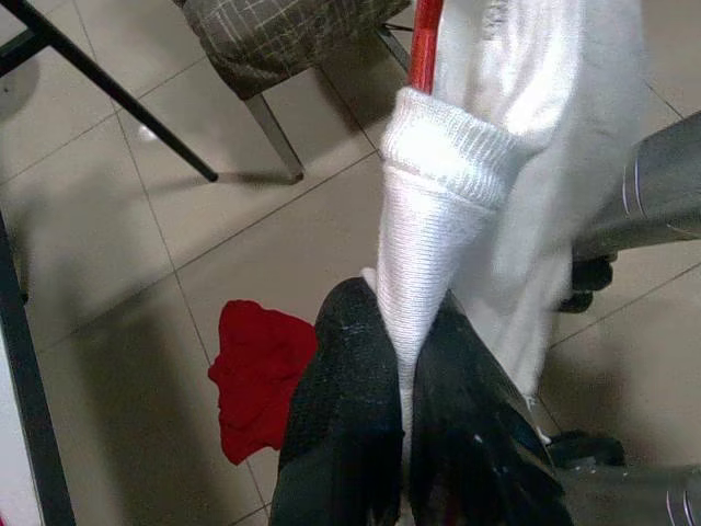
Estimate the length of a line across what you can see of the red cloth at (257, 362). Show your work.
Actual size ≈ 30.4 cm
Endpoints: (225, 453), (275, 312)
Size in pixels = sqrt((275 - 225)^2 + (453 - 312)^2) = 150 px
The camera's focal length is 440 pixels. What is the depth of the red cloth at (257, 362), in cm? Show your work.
Depth = focal length * actual size / size in pixels = 440 * 30.4 / 150 = 89.2 cm
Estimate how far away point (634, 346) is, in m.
0.840
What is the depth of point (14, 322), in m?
0.251
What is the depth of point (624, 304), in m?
0.861
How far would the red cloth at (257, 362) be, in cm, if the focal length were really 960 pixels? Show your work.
Depth = focal length * actual size / size in pixels = 960 * 30.4 / 150 = 194.6 cm
